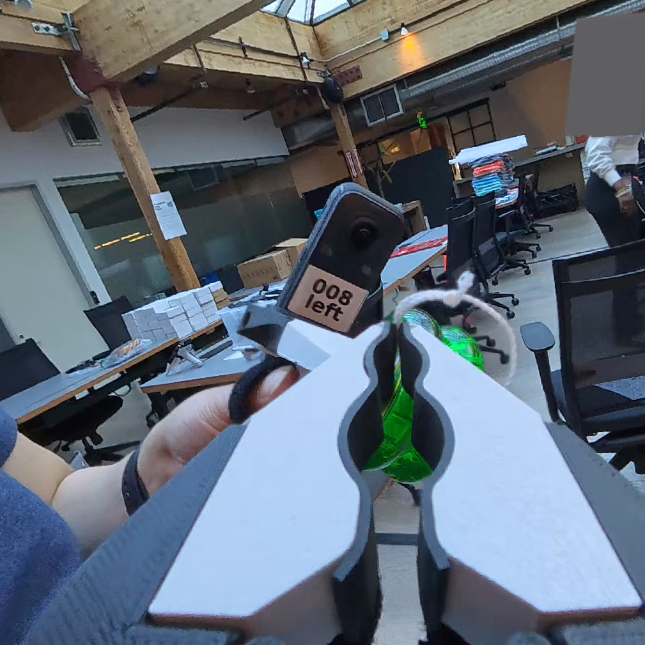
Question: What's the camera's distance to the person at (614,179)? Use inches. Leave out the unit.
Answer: 100.8

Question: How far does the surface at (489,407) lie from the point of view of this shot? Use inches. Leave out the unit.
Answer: 3.7

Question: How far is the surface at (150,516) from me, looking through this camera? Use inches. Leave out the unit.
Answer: 3.2

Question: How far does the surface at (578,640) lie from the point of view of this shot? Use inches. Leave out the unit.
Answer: 2.1

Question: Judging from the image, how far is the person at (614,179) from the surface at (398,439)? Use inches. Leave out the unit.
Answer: 116.3

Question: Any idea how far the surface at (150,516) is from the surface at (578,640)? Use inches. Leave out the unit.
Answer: 2.4

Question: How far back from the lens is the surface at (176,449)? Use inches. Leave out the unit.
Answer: 11.2

